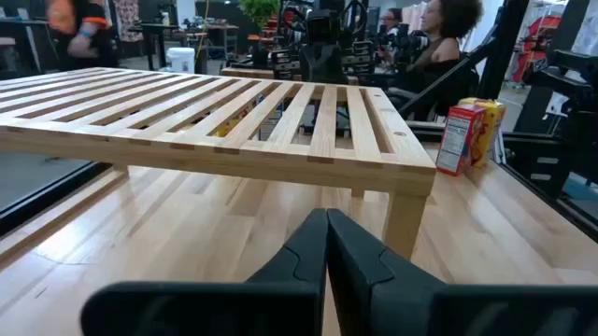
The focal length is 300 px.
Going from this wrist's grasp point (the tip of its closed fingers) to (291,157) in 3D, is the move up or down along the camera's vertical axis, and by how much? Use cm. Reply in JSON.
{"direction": "up", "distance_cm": 2.6}

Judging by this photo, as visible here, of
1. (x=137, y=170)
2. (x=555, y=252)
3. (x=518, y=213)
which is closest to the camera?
(x=555, y=252)

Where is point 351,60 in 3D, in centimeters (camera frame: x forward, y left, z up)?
(53.7, -9.0, 19.6)

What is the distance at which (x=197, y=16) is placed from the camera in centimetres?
424.4

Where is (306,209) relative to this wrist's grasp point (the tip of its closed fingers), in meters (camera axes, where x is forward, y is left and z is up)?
(0.323, 0.002, -0.037)

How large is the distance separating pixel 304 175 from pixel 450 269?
0.838 feet

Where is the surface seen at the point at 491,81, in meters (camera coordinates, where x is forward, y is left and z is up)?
(0.675, -0.430, 0.200)

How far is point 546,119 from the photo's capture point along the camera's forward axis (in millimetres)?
3217

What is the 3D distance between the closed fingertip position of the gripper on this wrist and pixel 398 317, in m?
0.06

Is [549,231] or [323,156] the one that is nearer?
[323,156]

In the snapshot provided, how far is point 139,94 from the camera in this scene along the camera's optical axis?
0.29m

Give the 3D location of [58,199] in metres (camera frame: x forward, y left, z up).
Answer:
(0.419, 0.340, -0.041)

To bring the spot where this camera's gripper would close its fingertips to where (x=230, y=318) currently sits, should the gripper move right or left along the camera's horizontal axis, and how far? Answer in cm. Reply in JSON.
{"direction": "left", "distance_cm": 1.8}

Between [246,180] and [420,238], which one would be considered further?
[246,180]

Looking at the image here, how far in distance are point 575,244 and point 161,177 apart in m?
0.60

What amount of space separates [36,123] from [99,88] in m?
0.12

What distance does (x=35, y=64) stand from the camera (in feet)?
11.41

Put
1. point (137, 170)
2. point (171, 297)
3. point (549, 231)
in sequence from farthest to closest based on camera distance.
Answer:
1. point (137, 170)
2. point (549, 231)
3. point (171, 297)

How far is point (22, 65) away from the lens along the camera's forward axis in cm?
339.6

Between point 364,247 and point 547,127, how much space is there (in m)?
4.11

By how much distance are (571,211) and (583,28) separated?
362.2 cm

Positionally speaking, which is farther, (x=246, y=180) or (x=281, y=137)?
(x=246, y=180)

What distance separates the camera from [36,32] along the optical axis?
343.6cm

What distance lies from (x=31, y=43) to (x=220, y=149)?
15.327ft

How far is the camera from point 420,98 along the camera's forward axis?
708 millimetres

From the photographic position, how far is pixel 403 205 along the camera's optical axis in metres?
0.18

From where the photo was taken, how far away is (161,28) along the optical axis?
4247 mm
